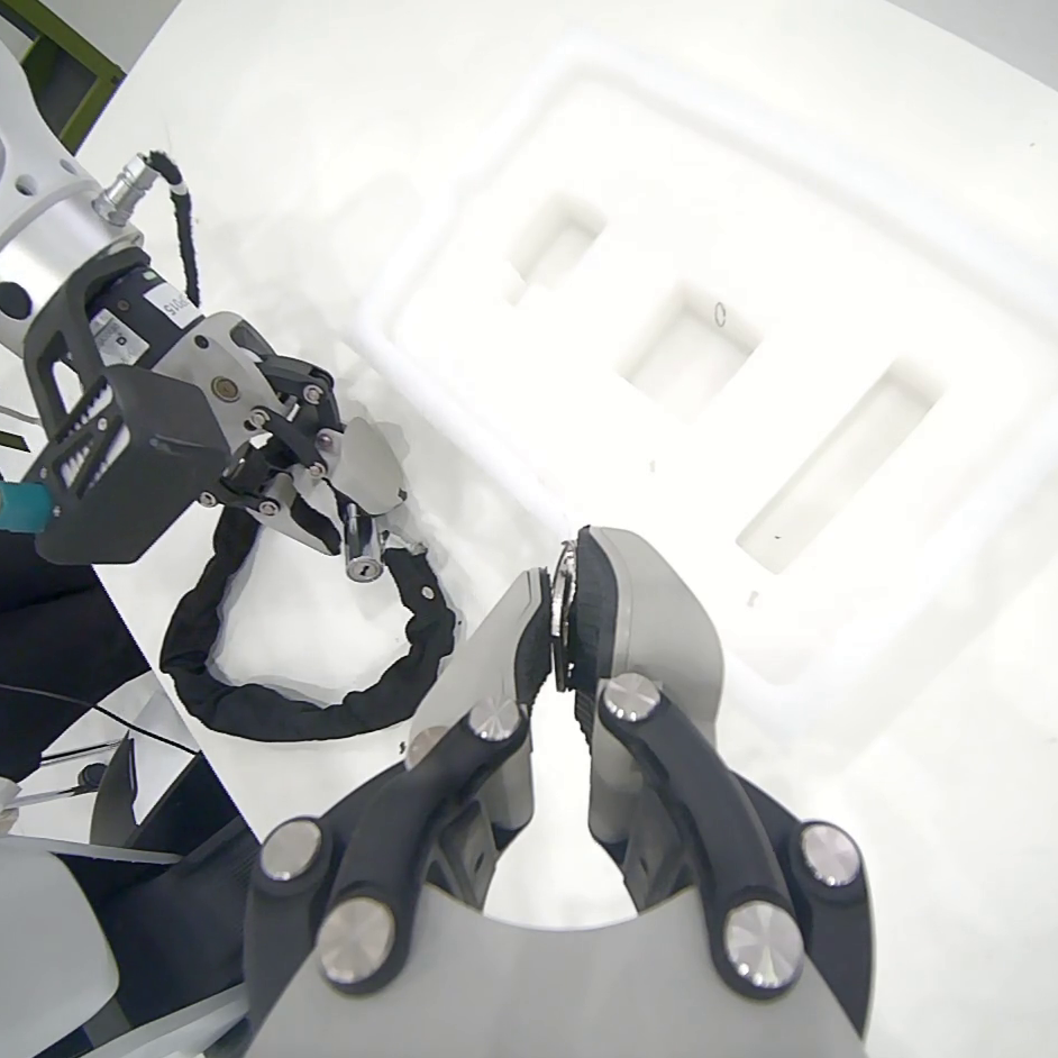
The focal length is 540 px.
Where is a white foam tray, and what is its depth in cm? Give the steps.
Location: (687, 322)
Opposite edges: (586, 522), (877, 167)
Size in pixels = sqrt((877 - 586)^2 + (522 - 167)^2) = 459 px
Real size: about 19.1 cm
Depth = focal length * real size / size in pixels = 540 * 19.1 / 459 = 22.5 cm
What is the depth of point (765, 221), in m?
0.226
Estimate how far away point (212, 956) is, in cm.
60.3
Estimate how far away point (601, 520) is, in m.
0.238
